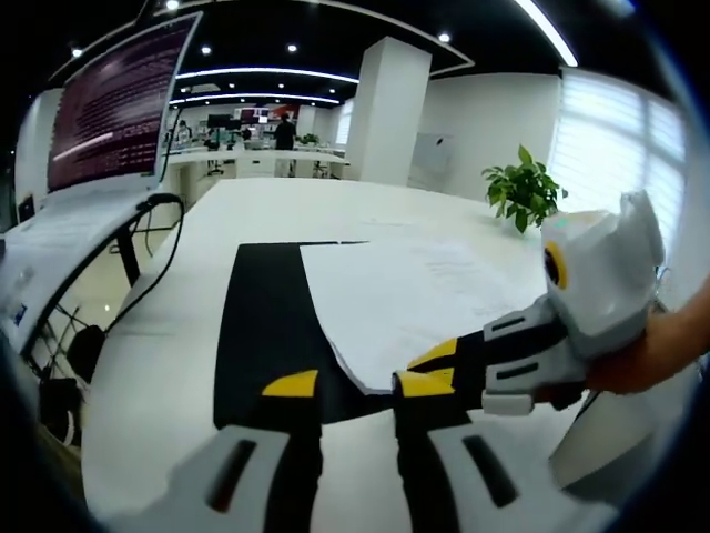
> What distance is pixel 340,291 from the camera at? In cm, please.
30.2cm
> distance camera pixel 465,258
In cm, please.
44.9cm
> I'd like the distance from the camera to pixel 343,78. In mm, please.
3852mm
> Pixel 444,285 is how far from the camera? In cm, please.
34.2cm
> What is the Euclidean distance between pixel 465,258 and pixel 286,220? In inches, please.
15.7in
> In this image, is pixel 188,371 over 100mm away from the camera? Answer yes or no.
yes
